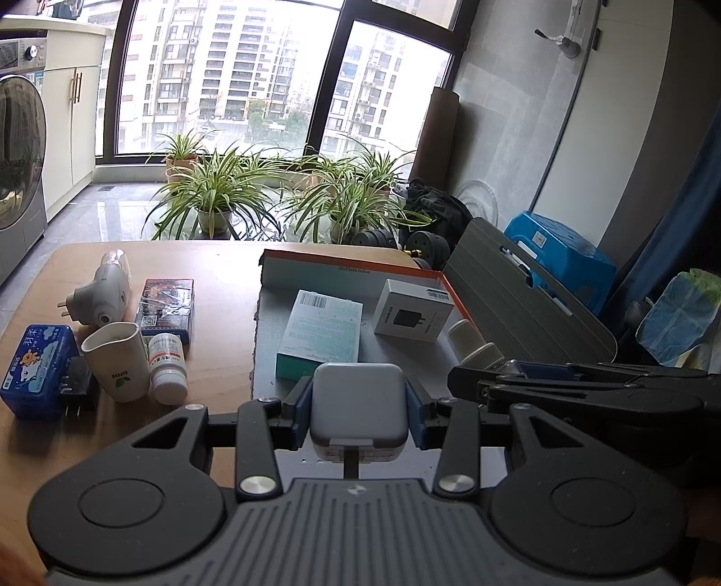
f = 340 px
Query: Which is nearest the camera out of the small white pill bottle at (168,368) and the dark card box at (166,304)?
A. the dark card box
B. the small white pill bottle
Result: B
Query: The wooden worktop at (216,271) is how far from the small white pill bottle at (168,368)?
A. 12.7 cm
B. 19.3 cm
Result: B
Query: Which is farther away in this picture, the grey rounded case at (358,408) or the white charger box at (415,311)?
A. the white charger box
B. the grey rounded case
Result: A
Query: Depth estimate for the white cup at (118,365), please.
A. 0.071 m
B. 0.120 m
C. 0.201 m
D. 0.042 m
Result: C
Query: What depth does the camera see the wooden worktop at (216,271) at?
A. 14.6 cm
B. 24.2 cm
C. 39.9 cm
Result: C
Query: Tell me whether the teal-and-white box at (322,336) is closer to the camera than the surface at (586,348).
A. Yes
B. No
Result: A
